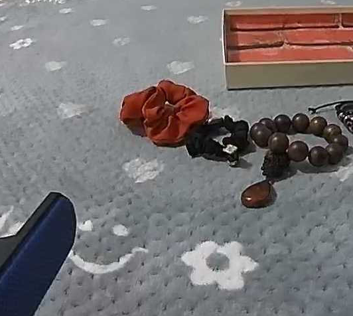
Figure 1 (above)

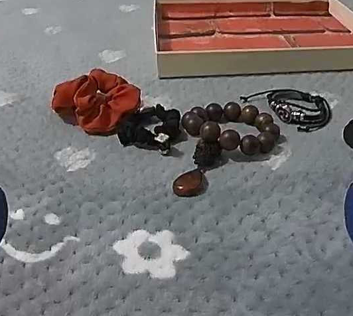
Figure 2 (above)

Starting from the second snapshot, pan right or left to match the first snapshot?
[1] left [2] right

1

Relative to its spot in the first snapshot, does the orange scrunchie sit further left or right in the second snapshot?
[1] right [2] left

2

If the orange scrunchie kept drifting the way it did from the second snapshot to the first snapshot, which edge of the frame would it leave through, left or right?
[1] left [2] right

2

